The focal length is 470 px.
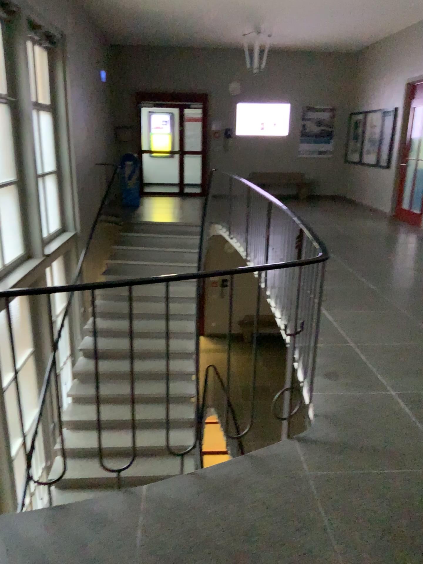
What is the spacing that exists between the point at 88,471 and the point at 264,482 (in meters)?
0.75

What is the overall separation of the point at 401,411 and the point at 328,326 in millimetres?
1228

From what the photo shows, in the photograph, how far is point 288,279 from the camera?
165 inches

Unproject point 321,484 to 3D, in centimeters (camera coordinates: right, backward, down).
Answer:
(48, -202, 90)

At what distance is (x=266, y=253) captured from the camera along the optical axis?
432 cm

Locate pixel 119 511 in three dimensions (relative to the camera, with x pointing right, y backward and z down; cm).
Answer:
(-36, -184, 92)

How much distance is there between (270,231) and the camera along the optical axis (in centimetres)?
425

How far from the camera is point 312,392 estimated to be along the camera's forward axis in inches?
108

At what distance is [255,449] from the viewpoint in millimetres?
2248

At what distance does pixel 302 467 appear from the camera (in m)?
2.12

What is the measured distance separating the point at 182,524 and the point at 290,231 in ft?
9.11

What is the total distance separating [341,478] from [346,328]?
179cm

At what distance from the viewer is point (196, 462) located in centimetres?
213

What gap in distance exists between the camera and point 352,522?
1822 millimetres

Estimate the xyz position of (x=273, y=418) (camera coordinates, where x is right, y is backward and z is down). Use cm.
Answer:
(32, -241, 73)

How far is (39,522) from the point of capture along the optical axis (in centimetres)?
177
